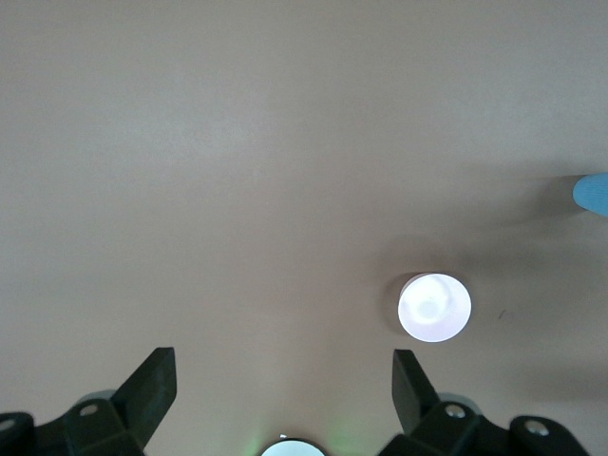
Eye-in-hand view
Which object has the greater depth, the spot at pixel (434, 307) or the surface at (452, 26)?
spot at pixel (434, 307)
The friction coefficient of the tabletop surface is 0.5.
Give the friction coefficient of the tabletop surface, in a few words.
0.5
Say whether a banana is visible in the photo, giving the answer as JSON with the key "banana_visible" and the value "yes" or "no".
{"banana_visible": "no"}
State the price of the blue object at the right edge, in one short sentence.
The photo can't show what the blue object cost.
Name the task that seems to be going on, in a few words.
Possibly picking up or arranging cups
